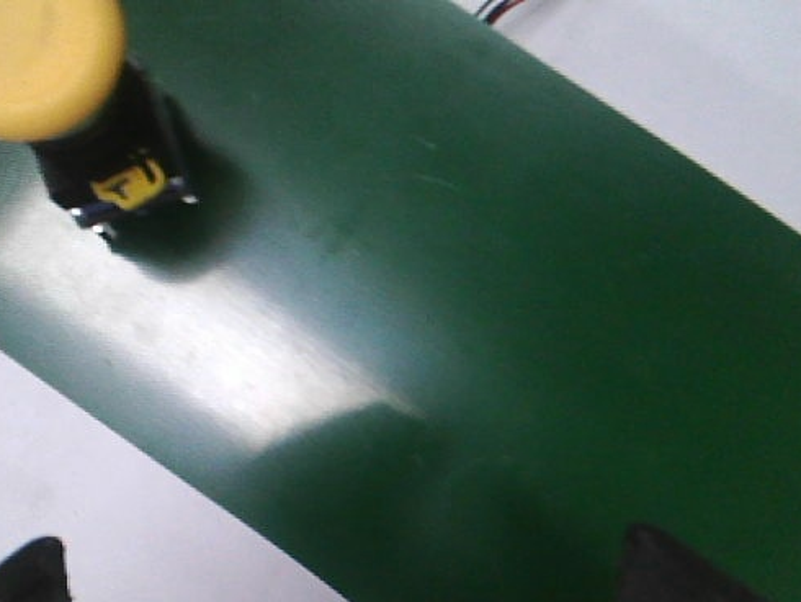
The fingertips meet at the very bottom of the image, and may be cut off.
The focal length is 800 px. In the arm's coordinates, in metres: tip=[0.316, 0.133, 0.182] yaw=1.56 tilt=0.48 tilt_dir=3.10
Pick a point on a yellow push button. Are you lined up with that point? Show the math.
Yellow push button: pixel (22, 69)
Going straight down, the gripper lands at: (355, 541)
Error right in the image ≈ -0.052 m
Error up in the image ≈ 0.083 m
Image right, in the arm's axes = (cos(yaw), sin(yaw)) = (cos(1.56), sin(1.56)) = (0.011, 1.000)
Image up, in the arm's axes = (-sin(yaw), cos(yaw)) = (-1.000, 0.011)
Move = error right * image right + error up * image up = -0.052 * (0.011, 1.000) + 0.083 * (-1.000, 0.011) = (-0.084, -0.051) m
Target = tip + move = (0.316, 0.133) + (-0.084, -0.051) = (0.232, 0.082) m
Distance to move = sqrt((-0.084)^2 + (-0.051)^2) = 0.098 m
Lined up (within 0.02 m)? 0.098 >= 0.02, so no
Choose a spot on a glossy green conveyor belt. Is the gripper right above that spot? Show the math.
Glossy green conveyor belt: pixel (456, 331)
Going straight down, the gripper lands at: (355, 541)
Error right in the image ≈ 0.028 m
Error up in the image ≈ 0.054 m
Image right, in the arm's axes = (cos(yaw), sin(yaw)) = (cos(1.56), sin(1.56)) = (0.011, 1.000)
Image up, in the arm's axes = (-sin(yaw), cos(yaw)) = (-1.000, 0.011)
Move = error right * image right + error up * image up = 0.028 * (0.011, 1.000) + 0.054 * (-1.000, 0.011) = (-0.054, 0.029) m
Target = tip + move = (0.316, 0.133) + (-0.054, 0.029) = (0.262, 0.162) m
Distance to move = sqrt((-0.054)^2 + 0.029^2) = 0.061 m
Lined up (within 0.02 m)? 0.061 >= 0.02, so no
